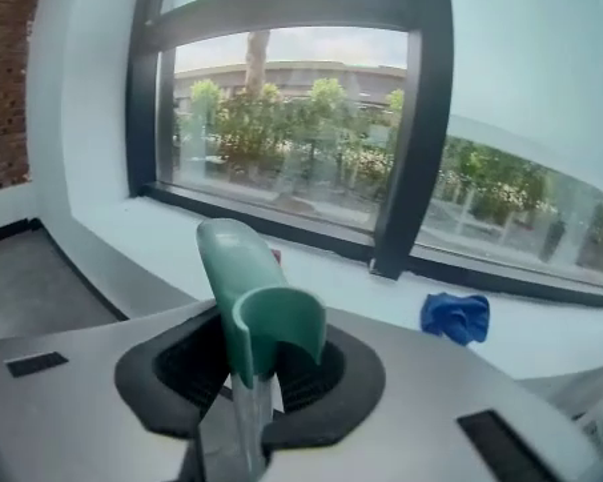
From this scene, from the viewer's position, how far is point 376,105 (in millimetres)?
445

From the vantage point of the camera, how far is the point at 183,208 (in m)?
0.62

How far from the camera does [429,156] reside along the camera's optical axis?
1.213 feet

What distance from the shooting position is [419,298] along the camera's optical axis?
46.5cm

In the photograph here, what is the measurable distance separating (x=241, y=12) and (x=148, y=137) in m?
0.58

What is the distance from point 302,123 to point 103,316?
98.4cm

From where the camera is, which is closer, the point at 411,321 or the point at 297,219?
the point at 411,321

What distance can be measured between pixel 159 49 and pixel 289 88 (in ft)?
1.90

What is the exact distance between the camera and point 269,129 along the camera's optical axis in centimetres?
53.5

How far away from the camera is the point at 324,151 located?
53.3 cm

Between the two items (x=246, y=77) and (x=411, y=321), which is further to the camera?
(x=246, y=77)

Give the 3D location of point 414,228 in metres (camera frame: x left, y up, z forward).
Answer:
(-0.257, 0.020, 0.446)

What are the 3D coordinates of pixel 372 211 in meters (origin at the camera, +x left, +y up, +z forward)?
(-0.205, 0.081, 0.580)

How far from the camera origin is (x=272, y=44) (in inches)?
15.85

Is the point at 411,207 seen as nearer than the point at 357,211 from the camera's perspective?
Yes

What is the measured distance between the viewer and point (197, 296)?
348 mm

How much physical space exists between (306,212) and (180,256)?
386mm

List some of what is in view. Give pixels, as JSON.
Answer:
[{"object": "green handle grip", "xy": [256, 309]}]
